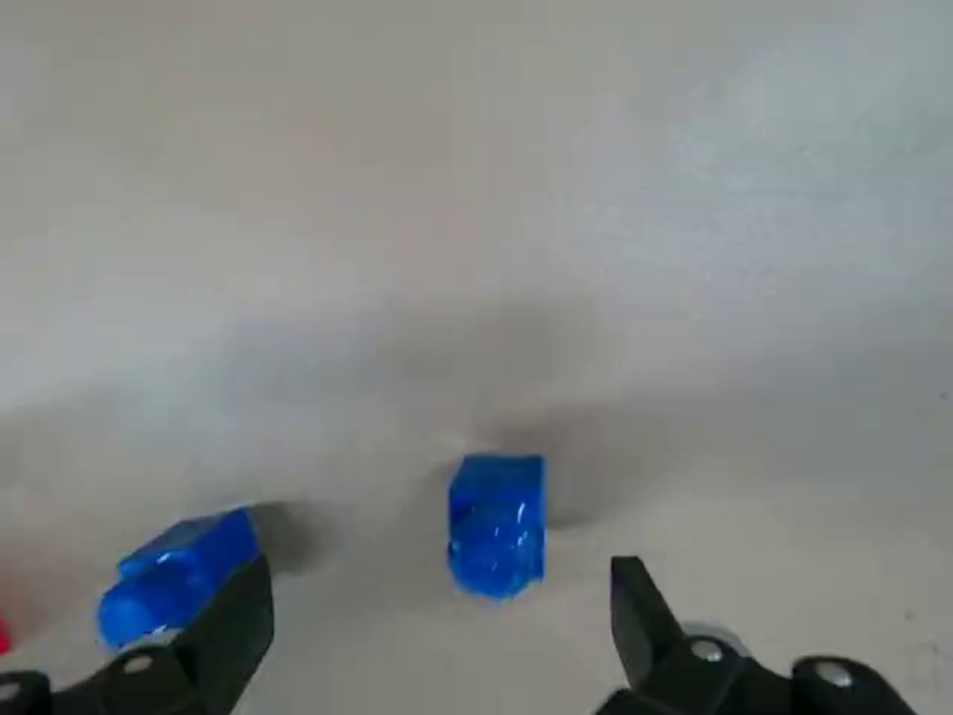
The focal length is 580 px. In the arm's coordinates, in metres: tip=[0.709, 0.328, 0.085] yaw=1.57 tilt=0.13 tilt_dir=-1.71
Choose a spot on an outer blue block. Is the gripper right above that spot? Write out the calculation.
Outer blue block: at (496, 523)
Going straight down, the gripper lands at: (462, 525)
Error right in the image ~ 0.011 m
Error up in the image ~ 0.001 m
Image right, in the arm's axes = (cos(yaw), sin(yaw)) = (cos(1.57), sin(1.57)) = (0.001, 1.000)
Image up, in the arm's axes = (-sin(yaw), cos(yaw)) = (-1.000, 0.001)
Move = error right * image right + error up * image up = 0.011 * (0.001, 1.000) + 0.001 * (-1.000, 0.001) = (-0.001, 0.011) m
Goal = tip + move = (0.709, 0.328) + (-0.001, 0.011) = (0.708, 0.339) m
Distance to move = sqrt((-0.001)**2 + 0.011**2) = 0.011 m
Lined up (within 0.02 m)? 0.011 < 0.02, so yes
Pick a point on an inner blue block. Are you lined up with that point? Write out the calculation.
Inner blue block: at (179, 574)
Going straight down, the gripper lands at: (462, 525)
Error right in the image ~ -0.101 m
Error up in the image ~ -0.024 m
Image right, in the arm's axes = (cos(yaw), sin(yaw)) = (cos(1.57), sin(1.57)) = (0.001, 1.000)
Image up, in the arm's axes = (-sin(yaw), cos(yaw)) = (-1.000, 0.001)
Move = error right * image right + error up * image up = -0.101 * (0.001, 1.000) + (-0.024) * (-1.000, 0.001) = (0.024, -0.101) m
Goal = tip + move = (0.709, 0.328) + (0.024, -0.101) = (0.733, 0.227) m
Distance to move = sqrt(0.024**2 + (-0.101)**2) = 0.104 m
Lined up (within 0.02 m)? 0.104 >= 0.02, so no
